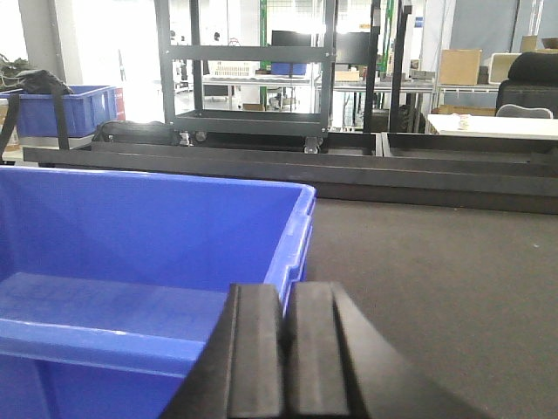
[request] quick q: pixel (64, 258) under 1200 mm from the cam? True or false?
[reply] true
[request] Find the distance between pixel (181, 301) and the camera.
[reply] 58.6 cm
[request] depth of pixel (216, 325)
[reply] 9.7 cm
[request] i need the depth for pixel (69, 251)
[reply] 62.9 cm
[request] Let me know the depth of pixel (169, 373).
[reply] 26.2 cm
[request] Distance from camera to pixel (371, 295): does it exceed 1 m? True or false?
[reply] false
